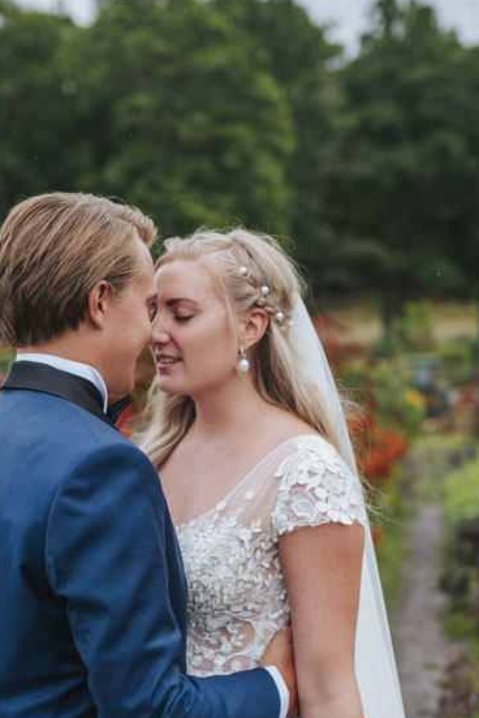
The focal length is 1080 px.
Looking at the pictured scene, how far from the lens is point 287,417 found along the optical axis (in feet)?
7.22

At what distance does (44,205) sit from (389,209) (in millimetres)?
41669

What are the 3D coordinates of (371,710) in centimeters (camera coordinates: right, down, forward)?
(27, 72, 220)

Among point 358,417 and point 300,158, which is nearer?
point 358,417

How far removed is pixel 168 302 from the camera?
7.00 ft

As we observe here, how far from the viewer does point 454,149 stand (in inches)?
1583

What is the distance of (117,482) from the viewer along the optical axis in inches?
61.0

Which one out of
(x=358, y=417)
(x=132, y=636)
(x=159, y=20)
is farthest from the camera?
(x=159, y=20)

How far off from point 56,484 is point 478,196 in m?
41.7

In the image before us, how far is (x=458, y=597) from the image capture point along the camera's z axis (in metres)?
7.45

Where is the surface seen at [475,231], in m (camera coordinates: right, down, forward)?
(8.87, -4.77, 41.12)

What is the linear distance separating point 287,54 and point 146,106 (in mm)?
11681

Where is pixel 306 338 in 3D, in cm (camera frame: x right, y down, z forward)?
(14, -4, 232)

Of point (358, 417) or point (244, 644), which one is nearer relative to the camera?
point (244, 644)

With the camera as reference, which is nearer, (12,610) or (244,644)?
(12,610)

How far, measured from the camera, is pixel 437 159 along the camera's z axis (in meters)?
41.4

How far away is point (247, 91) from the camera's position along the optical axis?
31704mm

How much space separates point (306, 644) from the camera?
75.1 inches

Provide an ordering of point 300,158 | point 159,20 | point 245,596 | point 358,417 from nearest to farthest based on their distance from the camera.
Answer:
1. point 245,596
2. point 358,417
3. point 159,20
4. point 300,158

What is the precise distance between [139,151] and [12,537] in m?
30.4

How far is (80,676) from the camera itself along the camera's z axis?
1.60m

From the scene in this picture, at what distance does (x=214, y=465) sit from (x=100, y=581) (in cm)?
70

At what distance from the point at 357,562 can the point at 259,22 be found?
39862mm
